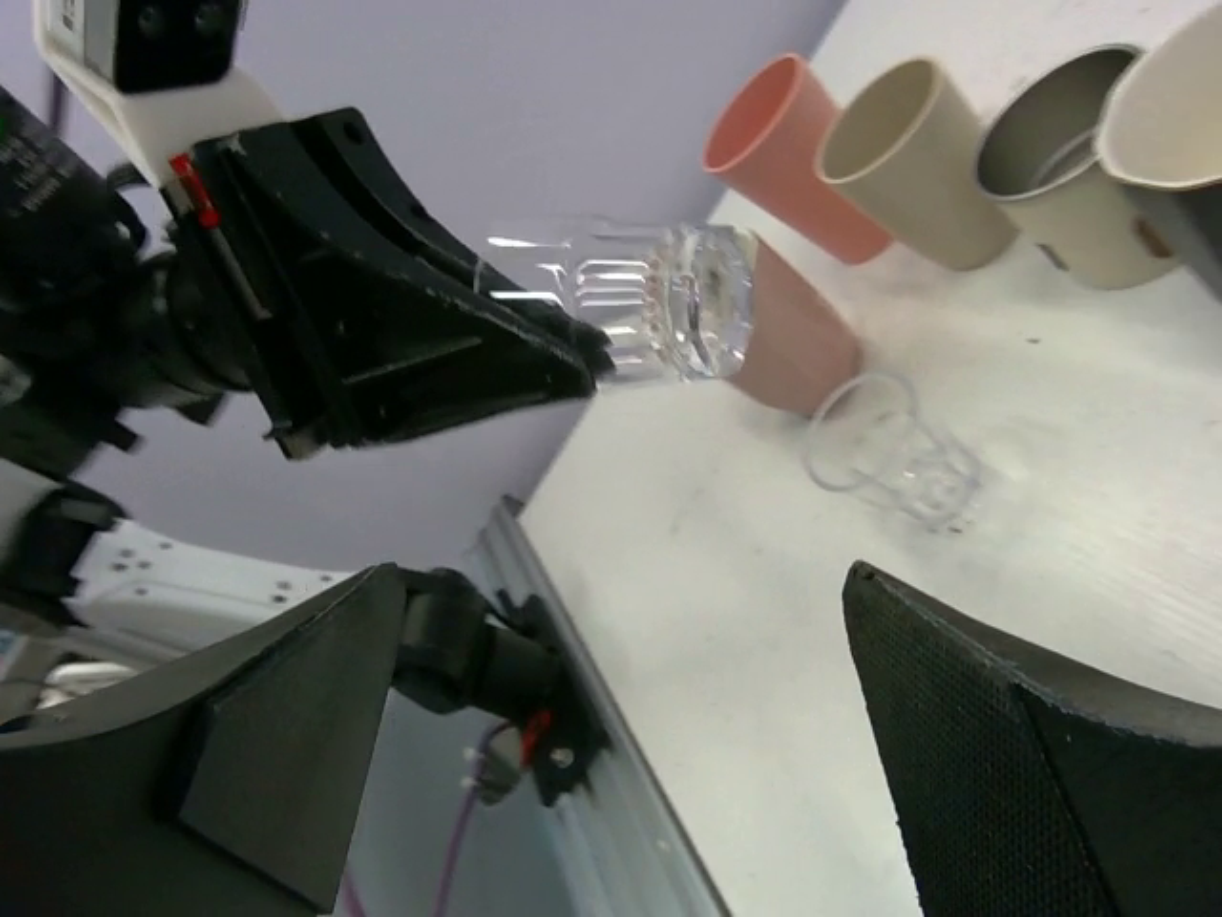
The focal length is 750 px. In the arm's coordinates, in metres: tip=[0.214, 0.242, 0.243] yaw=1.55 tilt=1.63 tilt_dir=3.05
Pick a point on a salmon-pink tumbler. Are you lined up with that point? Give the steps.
Salmon-pink tumbler: pixel (760, 148)
Where the gripper would land if lowered vertically: (1137, 832)
Offset right in the picture: about 0.005 m (as if seen from straight overhead; perspective puts the point's pixel left of the landing spot)
Offset up in the picture: about 0.359 m
Picture right, in the arm's axes = (cos(yaw), sin(yaw)) = (cos(1.55), sin(1.55)) = (0.021, 1.000)
Picture up, in the arm's axes = (-sin(yaw), cos(yaw)) = (-1.000, 0.021)
Move = offset right * picture right + offset up * picture up = 0.005 * (0.021, 1.000) + 0.359 * (-1.000, 0.021) = (-0.359, 0.013) m
New position = tip + move = (0.214, 0.242) + (-0.359, 0.013) = (-0.145, 0.255) m
Distance to move = sqrt((-0.359)^2 + 0.013^2) = 0.359 m
Lined up (within 0.02 m)? 0.359 >= 0.02, so no
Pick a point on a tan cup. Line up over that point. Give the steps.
Tan cup: pixel (898, 153)
Where the gripper would land if lowered vertically: (1137, 832)
Offset right in the picture: about 0.062 m (as if seen from straight overhead; perspective puts the point's pixel left of the landing spot)
Offset up in the picture: about 0.281 m
Picture right, in the arm's axes = (cos(yaw), sin(yaw)) = (cos(1.55), sin(1.55)) = (0.021, 1.000)
Picture up, in the arm's axes = (-sin(yaw), cos(yaw)) = (-1.000, 0.021)
Move = offset right * picture right + offset up * picture up = 0.062 * (0.021, 1.000) + 0.281 * (-1.000, 0.021) = (-0.280, 0.068) m
New position = tip + move = (0.214, 0.242) + (-0.280, 0.068) = (-0.066, 0.310) m
Distance to move = sqrt((-0.280)^2 + 0.068^2) = 0.288 m
Lined up to begin with (within 0.02 m)? 0.288 >= 0.02, so no
